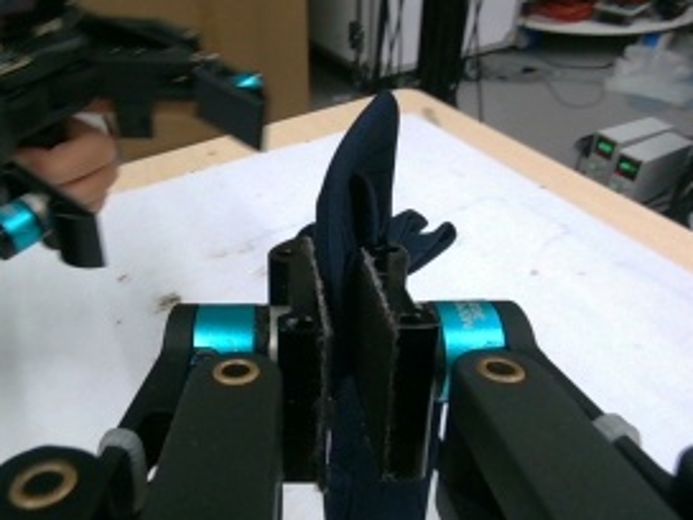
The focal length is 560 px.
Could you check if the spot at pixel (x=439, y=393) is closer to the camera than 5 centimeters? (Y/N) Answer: N
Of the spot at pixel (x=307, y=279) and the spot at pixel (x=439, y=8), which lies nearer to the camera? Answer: spot at pixel (x=307, y=279)
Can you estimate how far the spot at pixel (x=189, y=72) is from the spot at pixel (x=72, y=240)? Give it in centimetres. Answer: 10.6
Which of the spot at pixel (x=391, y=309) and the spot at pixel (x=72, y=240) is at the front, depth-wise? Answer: spot at pixel (x=391, y=309)
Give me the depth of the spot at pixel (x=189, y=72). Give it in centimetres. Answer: 23.4
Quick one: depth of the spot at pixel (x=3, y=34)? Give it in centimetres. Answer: 19.7
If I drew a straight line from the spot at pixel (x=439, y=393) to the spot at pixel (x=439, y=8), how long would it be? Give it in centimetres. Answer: 138.6
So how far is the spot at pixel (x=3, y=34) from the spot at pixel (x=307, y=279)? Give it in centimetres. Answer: 18.5
